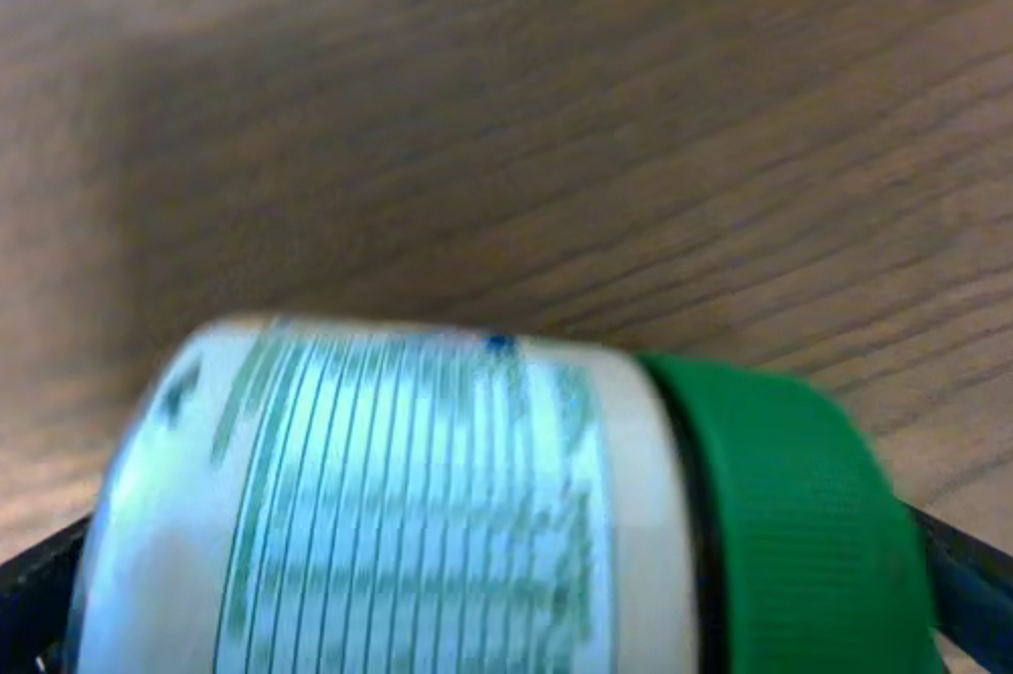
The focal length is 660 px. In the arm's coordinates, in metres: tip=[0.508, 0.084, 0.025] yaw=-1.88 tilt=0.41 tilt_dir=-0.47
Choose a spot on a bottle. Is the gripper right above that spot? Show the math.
Bottle: at (406, 498)
Going straight down, the gripper lands at: (464, 547)
Gap right in the image ≈ -0.007 m
Gap up in the image ≈ 0.017 m
Image right, in the arm's axes = (cos(yaw), sin(yaw)) = (cos(-1.88), sin(-1.88)) = (-0.304, -0.953)
Image up, in the arm's axes = (-sin(yaw), cos(yaw)) = (0.953, -0.304)
Move = gap right × image right + gap up × image up = -0.007 × (-0.304, -0.953) + 0.017 × (0.953, -0.304) = (0.018, 0.002) m
Target = tip + move = (0.508, 0.084) + (0.018, 0.002) = (0.526, 0.086) m
Length of the move = √(0.018² + 0.002²) = 0.018 m
Lined up (within 0.02 m)? 0.018 < 0.02, so yes
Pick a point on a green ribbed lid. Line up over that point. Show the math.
Green ribbed lid: at (825, 569)
Going straight down, the gripper lands at: (464, 547)
Gap right in the image ≈ 0.036 m
Gap up in the image ≈ 0.008 m, ignoring height (the point only appears below the landing spot because of the viewpoint)
Image right, in the arm's axes = (cos(yaw), sin(yaw)) = (cos(-1.88), sin(-1.88)) = (-0.304, -0.953)
Image up, in the arm's axes = (-sin(yaw), cos(yaw)) = (0.953, -0.304)
Move = gap right × image right + gap up × image up = 0.036 × (-0.304, -0.953) + 0.008 × (0.953, -0.304) = (-0.003, -0.037) m
Target = tip + move = (0.508, 0.084) + (-0.003, -0.037) = (0.505, 0.047) m
Length of the move = √((-0.003)² + (-0.037)²) = 0.037 m
Lined up before moving (within 0.02 m)? 0.037 ≥ 0.02, so no
